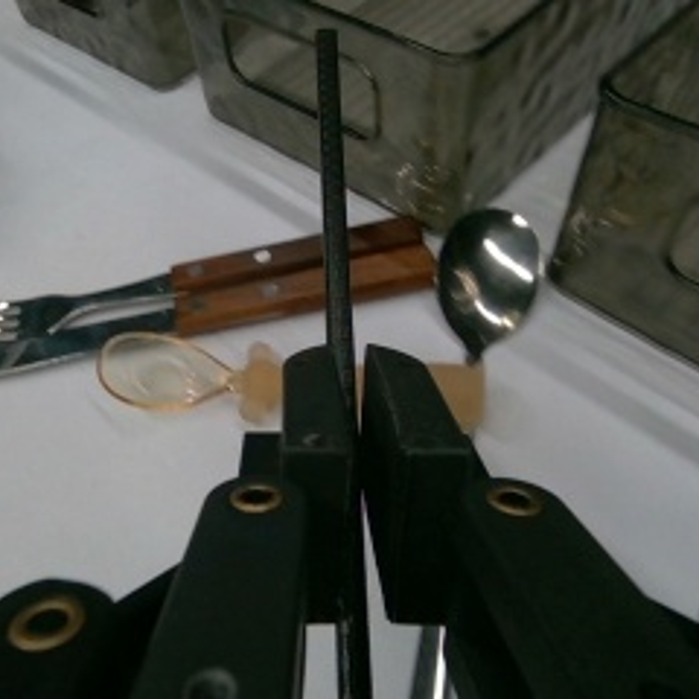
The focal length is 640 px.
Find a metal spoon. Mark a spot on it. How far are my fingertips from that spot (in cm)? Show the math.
Where the fingertips would meet: pixel (335, 386), depth ≈ 11.2 cm
Metal spoon: pixel (487, 269), depth ≈ 21.6 cm
Ahead = object depth - fingertip depth = 21.6 - 11.2 = 10.4 cm
Right of the fingertips ≈ 6.0 cm
Down from the fingertips ≈ -3.4 cm
Total distance = √(ahead² + right² + down²) = √(10.4² + 6.0² + (-3.4)²) = 12.5 cm
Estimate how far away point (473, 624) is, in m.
0.067
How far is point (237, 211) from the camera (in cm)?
27.3
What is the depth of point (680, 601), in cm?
16.6
